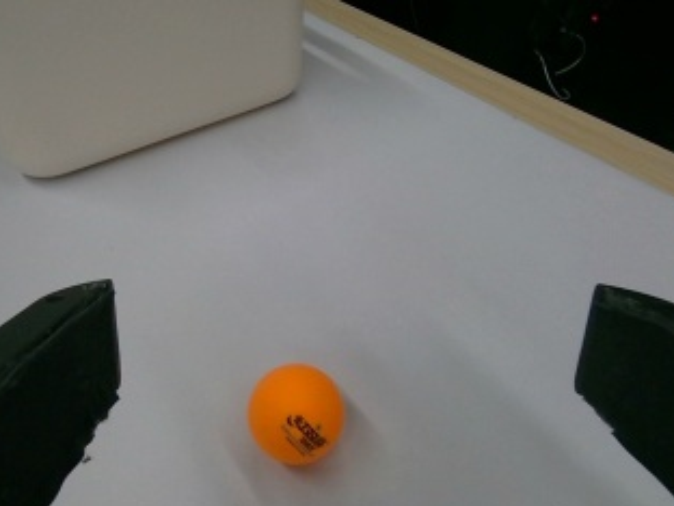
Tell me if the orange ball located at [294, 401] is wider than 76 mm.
No

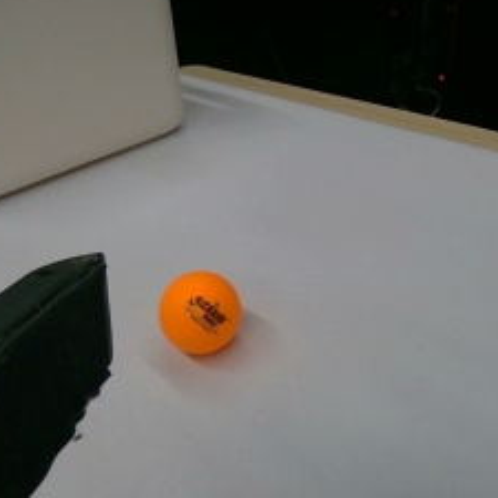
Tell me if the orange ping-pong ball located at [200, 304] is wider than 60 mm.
No

